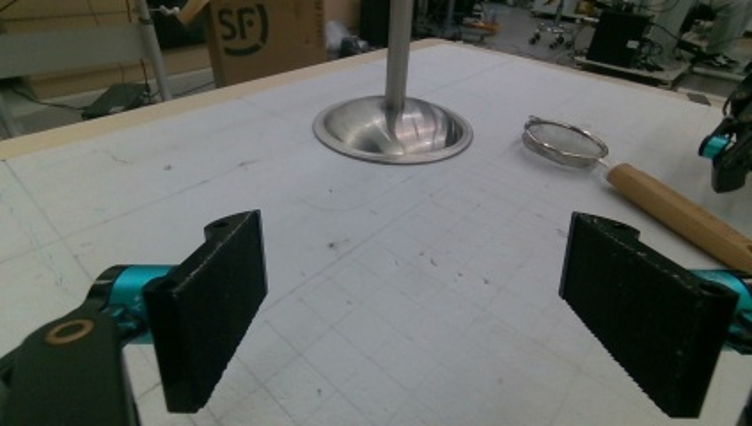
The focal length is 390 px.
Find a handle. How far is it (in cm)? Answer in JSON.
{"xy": [687, 219], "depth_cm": 24.7}
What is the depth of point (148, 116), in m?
0.372
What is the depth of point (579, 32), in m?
3.061
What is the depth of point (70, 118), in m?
1.803
